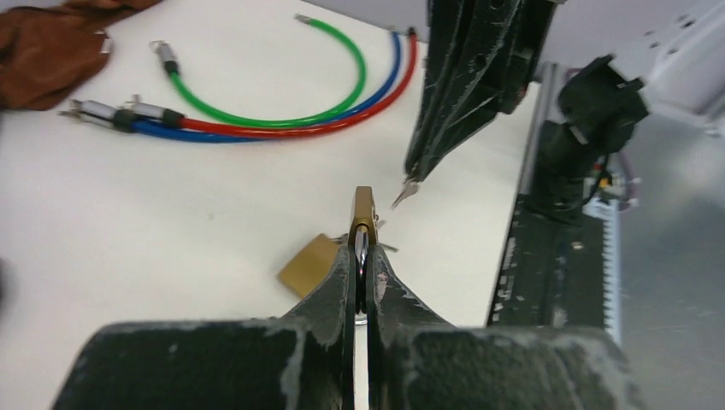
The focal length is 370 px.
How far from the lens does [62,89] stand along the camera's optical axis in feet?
1.543

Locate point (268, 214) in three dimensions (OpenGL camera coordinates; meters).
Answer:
(-0.110, -0.009, -0.410)

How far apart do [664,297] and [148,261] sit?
0.554m

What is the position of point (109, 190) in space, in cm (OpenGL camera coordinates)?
(-28.3, 1.7, -40.0)

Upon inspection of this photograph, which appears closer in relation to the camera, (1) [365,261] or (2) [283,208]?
(1) [365,261]

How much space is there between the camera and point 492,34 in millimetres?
197

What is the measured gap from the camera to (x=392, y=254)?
1.318 ft

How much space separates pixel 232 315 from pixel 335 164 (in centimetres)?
21.8

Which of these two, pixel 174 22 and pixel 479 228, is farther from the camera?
pixel 174 22

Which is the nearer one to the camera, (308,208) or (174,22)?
(308,208)

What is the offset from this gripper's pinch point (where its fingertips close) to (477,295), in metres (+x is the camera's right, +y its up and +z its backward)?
(0.116, -0.075, -0.236)

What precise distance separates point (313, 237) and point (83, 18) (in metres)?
0.515

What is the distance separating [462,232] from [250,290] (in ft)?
0.791

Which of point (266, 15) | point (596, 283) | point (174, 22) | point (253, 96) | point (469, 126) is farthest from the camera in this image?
point (266, 15)

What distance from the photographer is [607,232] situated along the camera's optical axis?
45.9 centimetres

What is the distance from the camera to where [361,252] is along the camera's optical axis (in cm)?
13.1

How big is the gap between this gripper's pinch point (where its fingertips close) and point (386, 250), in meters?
0.256

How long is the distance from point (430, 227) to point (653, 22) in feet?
1.804

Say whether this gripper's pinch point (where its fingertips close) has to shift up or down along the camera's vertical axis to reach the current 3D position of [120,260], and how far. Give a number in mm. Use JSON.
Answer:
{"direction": "down", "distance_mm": 34}

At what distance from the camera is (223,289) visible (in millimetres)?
352

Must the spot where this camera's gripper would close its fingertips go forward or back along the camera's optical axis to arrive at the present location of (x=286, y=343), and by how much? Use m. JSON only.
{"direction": "back", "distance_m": 0.115}

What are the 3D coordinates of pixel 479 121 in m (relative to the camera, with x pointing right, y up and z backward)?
(0.078, 0.060, -0.259)

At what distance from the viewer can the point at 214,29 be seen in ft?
2.029

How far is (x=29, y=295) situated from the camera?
0.324 m

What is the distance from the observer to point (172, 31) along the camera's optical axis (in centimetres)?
59.9

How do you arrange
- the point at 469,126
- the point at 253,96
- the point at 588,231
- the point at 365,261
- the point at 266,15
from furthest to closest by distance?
the point at 266,15
the point at 253,96
the point at 588,231
the point at 469,126
the point at 365,261

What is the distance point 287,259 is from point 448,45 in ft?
0.847
